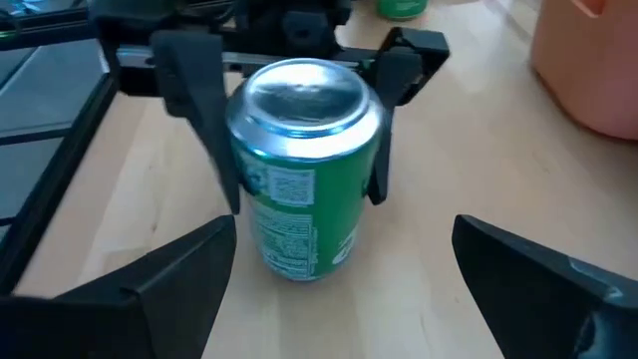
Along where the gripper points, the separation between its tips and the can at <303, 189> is 2.2 centimeters.
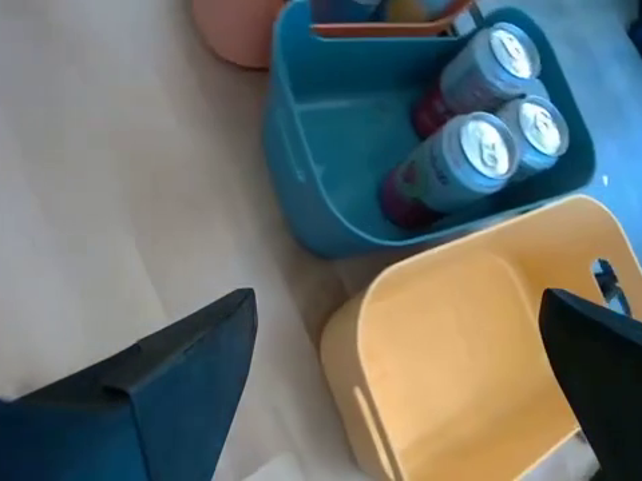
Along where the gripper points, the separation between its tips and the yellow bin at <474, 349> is 26.0 centimeters.
